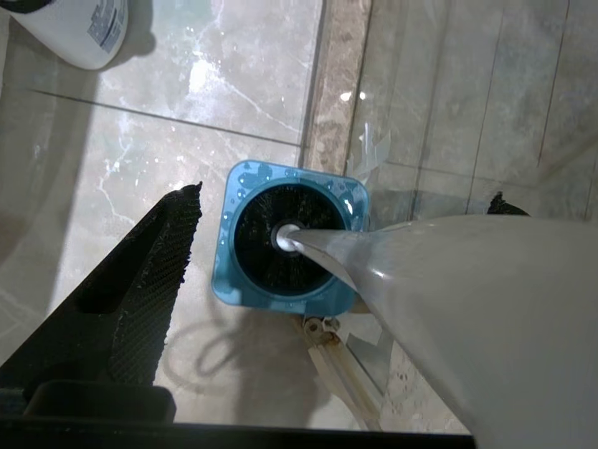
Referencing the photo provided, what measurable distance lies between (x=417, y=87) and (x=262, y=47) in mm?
175

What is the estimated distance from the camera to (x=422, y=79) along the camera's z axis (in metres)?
0.437

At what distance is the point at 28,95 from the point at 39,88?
1.3 centimetres

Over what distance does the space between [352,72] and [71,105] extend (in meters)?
0.291

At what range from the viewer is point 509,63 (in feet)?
1.514

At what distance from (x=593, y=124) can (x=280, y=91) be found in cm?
38.3

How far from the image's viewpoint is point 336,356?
36.0cm

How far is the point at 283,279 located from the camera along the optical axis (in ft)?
0.940

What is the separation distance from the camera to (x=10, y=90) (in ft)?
1.344

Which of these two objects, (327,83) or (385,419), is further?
(327,83)

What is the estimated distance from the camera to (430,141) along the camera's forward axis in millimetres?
449

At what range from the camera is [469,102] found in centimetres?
45.6

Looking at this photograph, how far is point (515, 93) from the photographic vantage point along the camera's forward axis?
46.5 cm

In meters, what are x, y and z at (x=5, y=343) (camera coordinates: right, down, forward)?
(-0.305, 0.123, 0.419)

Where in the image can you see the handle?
[466, 299]

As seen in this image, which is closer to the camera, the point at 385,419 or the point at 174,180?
the point at 385,419

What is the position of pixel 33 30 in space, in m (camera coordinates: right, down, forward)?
(-0.207, -0.151, 0.315)
